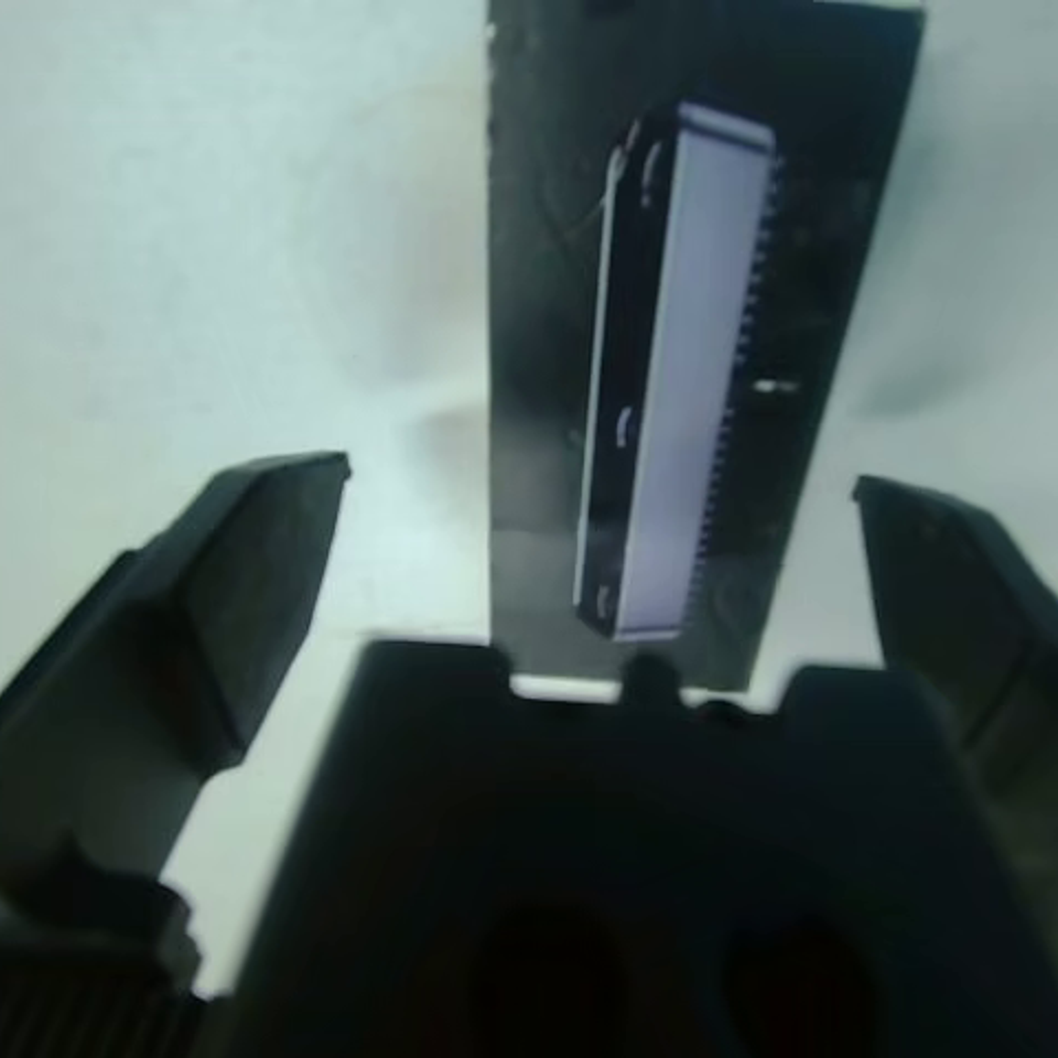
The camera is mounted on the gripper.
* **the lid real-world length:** 87mm
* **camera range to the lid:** 99mm
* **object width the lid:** 22mm
